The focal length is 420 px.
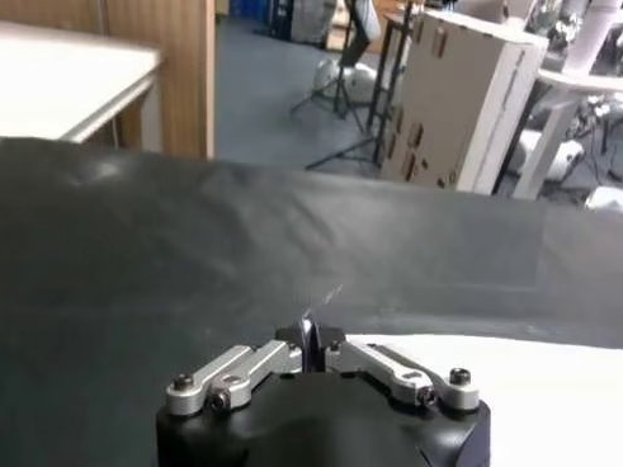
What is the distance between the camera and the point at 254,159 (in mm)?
2426

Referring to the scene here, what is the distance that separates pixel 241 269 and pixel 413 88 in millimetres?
1501

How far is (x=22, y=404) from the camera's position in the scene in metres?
0.18

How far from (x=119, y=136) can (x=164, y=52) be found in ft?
0.76

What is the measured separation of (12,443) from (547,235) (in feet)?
1.37

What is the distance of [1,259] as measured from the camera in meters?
0.26

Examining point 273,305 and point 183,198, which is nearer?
point 273,305

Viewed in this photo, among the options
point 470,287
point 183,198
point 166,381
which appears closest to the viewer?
point 166,381

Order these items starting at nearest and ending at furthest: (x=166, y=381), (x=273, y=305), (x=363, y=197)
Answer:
(x=166, y=381)
(x=273, y=305)
(x=363, y=197)

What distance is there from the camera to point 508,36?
41.53 inches

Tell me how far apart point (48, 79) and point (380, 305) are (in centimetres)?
62.2

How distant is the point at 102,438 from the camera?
0.18m

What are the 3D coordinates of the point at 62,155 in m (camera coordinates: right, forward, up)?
(-0.237, 0.384, 0.074)

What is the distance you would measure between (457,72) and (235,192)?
1.09m

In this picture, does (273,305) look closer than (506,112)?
Yes

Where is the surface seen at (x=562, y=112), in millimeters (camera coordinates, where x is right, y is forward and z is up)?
(764, 1294, 368)

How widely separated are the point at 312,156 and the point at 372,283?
2317 mm

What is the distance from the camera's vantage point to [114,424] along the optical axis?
18.3 cm

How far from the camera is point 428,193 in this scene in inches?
16.84

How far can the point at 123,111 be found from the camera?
94.1 cm

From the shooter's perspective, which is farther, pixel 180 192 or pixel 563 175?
pixel 563 175

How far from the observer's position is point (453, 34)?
127.5 centimetres

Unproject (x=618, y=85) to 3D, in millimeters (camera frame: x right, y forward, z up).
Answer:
(822, 1146, 396)
